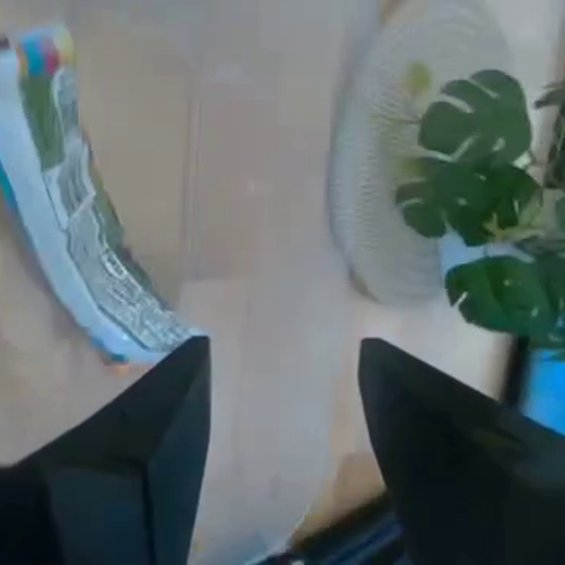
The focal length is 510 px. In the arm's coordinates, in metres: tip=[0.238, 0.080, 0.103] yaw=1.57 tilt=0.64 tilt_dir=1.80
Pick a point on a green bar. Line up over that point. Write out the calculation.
Green bar: pixel (65, 206)
Going straight down, the gripper lands at: (111, 287)
Offset right in the image ~ -0.013 m
Offset up in the image ~ 0.029 m
Image right, in the arm's axes = (cos(yaw), sin(yaw)) = (cos(1.57), sin(1.57)) = (0.001, 1.000)
Image up, in the arm's axes = (-sin(yaw), cos(yaw)) = (-1.000, 0.001)
Move = offset right * image right + offset up * image up = -0.013 * (0.001, 1.000) + 0.029 * (-1.000, 0.001) = (-0.029, -0.013) m
Target = tip + move = (0.238, 0.080) + (-0.029, -0.013) = (0.209, 0.067) m
Distance to move = sqrt((-0.029)**2 + (-0.013)**2) = 0.032 m
Lined up already (within 0.02 m)? 0.032 >= 0.02, so no
